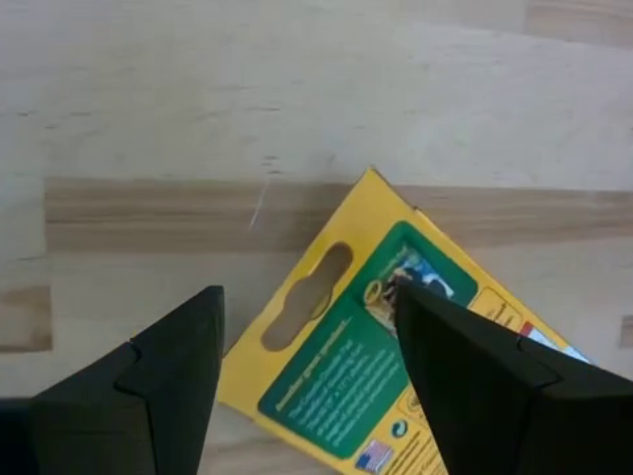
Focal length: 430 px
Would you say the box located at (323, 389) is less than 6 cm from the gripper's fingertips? Yes
